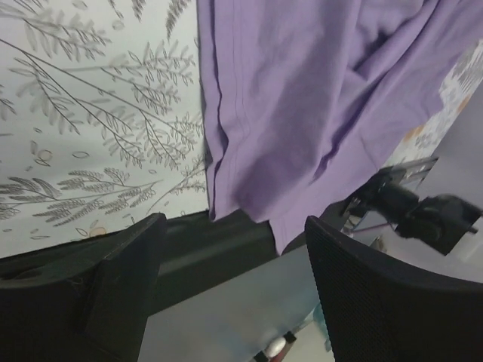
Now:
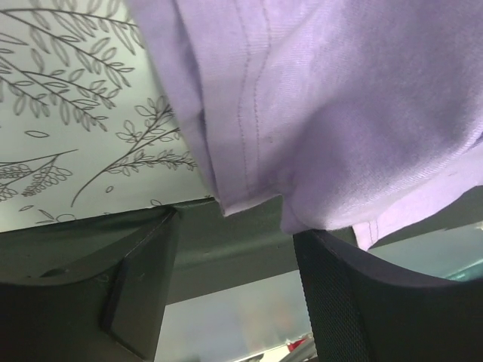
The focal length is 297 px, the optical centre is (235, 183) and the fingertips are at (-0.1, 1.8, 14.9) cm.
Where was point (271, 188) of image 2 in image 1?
[237, 203]
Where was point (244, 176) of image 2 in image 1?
[226, 195]
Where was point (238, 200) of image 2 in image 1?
[221, 211]
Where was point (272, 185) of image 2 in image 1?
[238, 201]
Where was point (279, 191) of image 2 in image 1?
[241, 204]
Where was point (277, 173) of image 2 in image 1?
[242, 191]
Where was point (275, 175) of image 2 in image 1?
[241, 193]
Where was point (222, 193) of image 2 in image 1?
[216, 205]
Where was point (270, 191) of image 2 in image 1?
[236, 204]
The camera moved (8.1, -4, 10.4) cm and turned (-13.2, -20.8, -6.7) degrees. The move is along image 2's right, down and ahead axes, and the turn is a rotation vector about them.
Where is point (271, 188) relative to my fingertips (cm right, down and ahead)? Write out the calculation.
In image 1: (237, 203)
Lens distortion: small
Without the rotation = (237, 203) rotated by (13.2, 20.8, 6.7) degrees = (353, 139)
Shift in x = 353 - 271 = 82 px
Pixels from centre = 353 - 235 = 118 px
Depth = (focal length · move right - pixels from centre · move ahead) / shift = (297 · 8.1 - 118 · 10.4) / 82 = (2405.7 - 1227.2) / 82 = 1178.5 / 82 = 14.4 cm
Right of the camera = (x - centre x) · depth / focal length = (271 - 235) · 14.4 / 297 = 1.7 cm
Down from the camera = (y - centre y) · depth / focal length = (188 - 183) · 14.4 / 297 = 0.2 cm
Offset = (right, down, depth) - fingertips = (1.7, 0.2, 14.4) - (-0.1, 1.8, 14.9) = (1.8, -1.6, -0.5) cm
If I closed now, would that point be between the fingertips? maybe
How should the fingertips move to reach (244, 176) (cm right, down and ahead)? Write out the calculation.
In image 1: (226, 195)
Lens distortion: small
Without the rotation = (226, 195) rotated by (13.2, 20.8, 6.7) degrees = (342, 129)
Shift in x = 342 - 244 = 98 px
Pixels from centre = 342 - 235 = 107 px
Depth = (focal length · move right - pixels from centre · move ahead) / shift = (297 · 8.1 - 107 · 10.4) / 98 = (2405.7 - 1112.8) / 98 = 1292.9 / 98 = 13.2 cm
Right of the camera = (x - centre x) · depth / focal length = (244 - 235) · 13.2 / 297 = 0.4 cm
Down from the camera = (y - centre y) · depth / focal length = (176 - 183) · 13.2 / 297 = -0.3 cm
Offset = (right, down, depth) - fingertips = (0.4, -0.3, 13.2) - (-0.1, 1.8, 14.9) = (0.5, -2.1, -1.7) cm
If I closed now, would that point be between the fingertips? no
